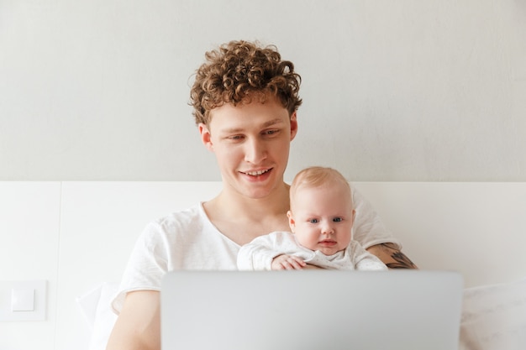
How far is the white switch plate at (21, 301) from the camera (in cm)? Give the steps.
Edge pixels: (11, 300), (34, 300)
Physical size ≈ 7.1 cm
Size in pixels = 34 − 11 = 23 px
Focal length ≈ 650 px
Distance = focal length × physical size / size in pixels = 650 × 7.1 / 23 = 200.7 cm
